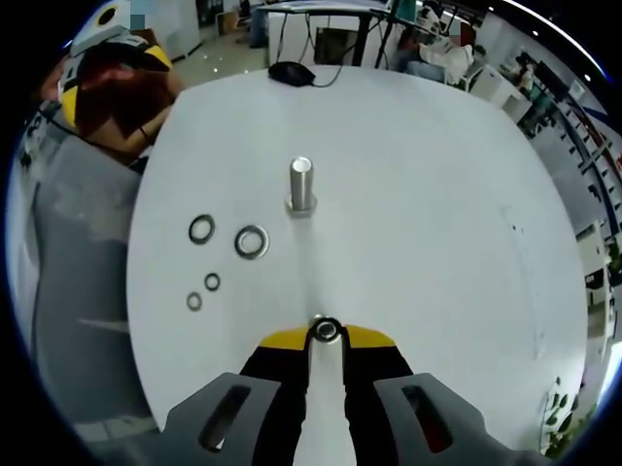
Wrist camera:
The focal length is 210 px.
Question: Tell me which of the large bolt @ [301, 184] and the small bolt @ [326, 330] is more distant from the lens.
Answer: The large bolt

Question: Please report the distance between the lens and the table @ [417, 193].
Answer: 23.9 cm

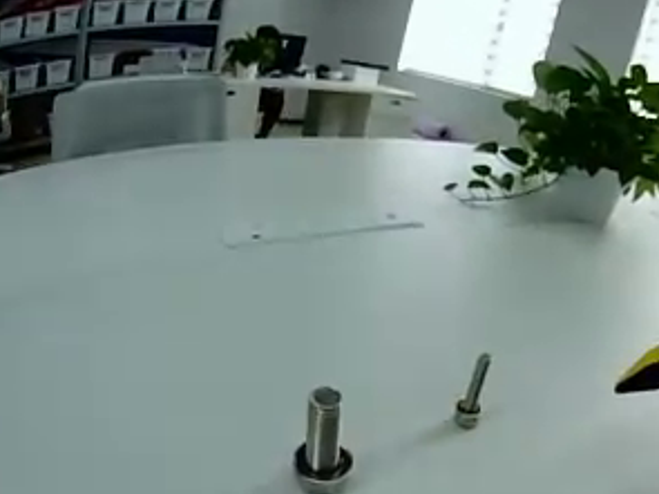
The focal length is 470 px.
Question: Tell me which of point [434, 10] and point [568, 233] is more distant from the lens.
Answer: Point [434, 10]

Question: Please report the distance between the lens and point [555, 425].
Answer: 32.5 cm

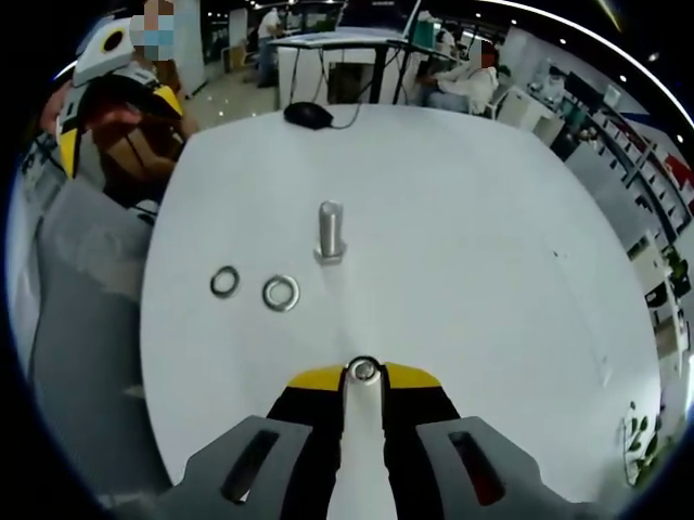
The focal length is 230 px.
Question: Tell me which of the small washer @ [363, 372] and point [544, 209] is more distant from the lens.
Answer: Point [544, 209]

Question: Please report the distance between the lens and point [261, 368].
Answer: 17.1 cm

